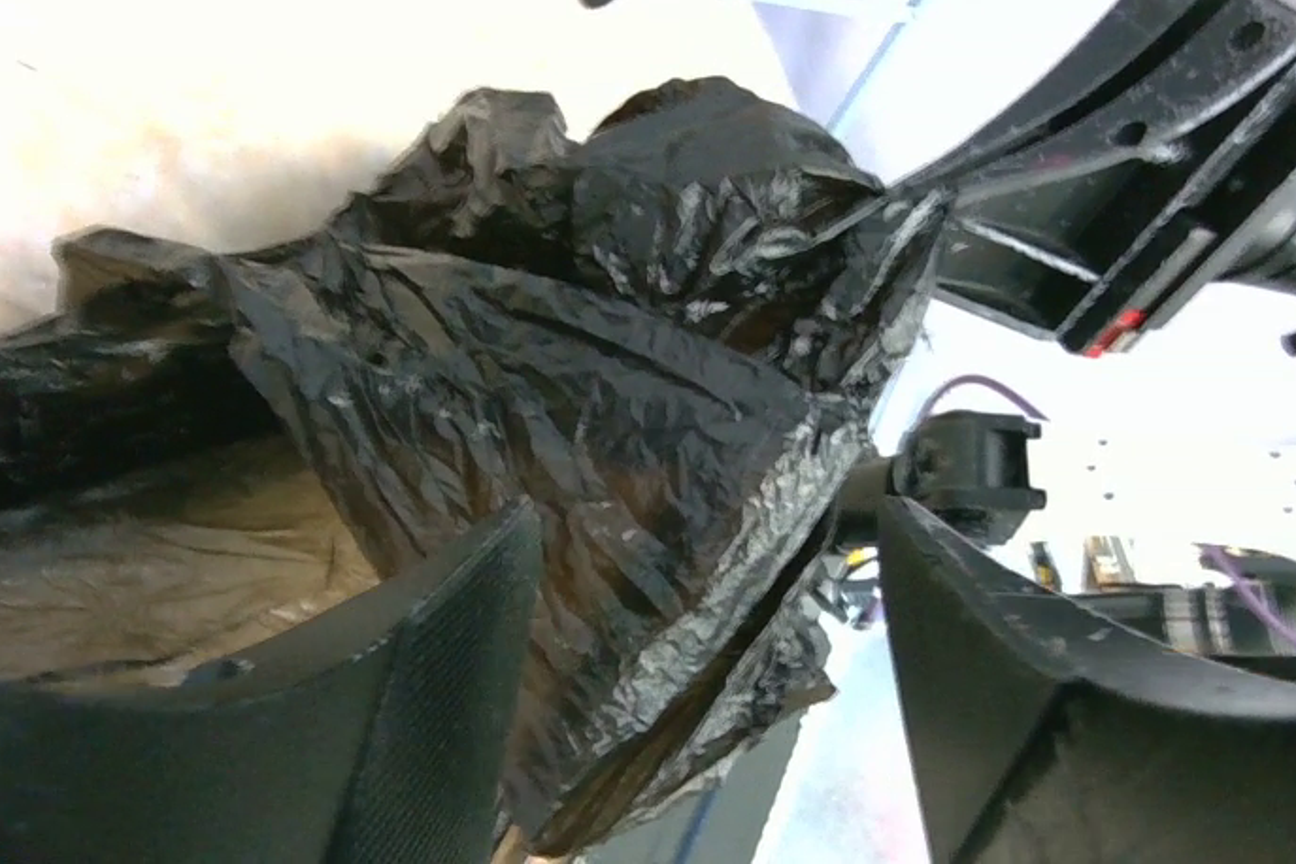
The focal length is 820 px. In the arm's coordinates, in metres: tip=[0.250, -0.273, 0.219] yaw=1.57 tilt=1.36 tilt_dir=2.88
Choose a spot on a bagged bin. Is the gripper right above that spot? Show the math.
Bagged bin: at (591, 325)
Going straight down, the gripper lands at: (596, 537)
Gap right in the image ≈ 0.000 m
Gap up in the image ≈ 0.049 m
Image right, in the arm's axes = (cos(yaw), sin(yaw)) = (cos(1.57), sin(1.57)) = (0.001, 1.000)
Image up, in the arm's axes = (-sin(yaw), cos(yaw)) = (-1.000, 0.001)
Move = gap right × image right + gap up × image up = 0.000 × (0.001, 1.000) + 0.049 × (-1.000, 0.001) = (-0.049, 0.000) m
Target = tip + move = (0.250, -0.273) + (-0.049, 0.000) = (0.201, -0.273) m
Distance to move = √((-0.049)² + 0.000²) = 0.049 m
Lined up (within 0.02 m)? 0.049 ≥ 0.02, so no
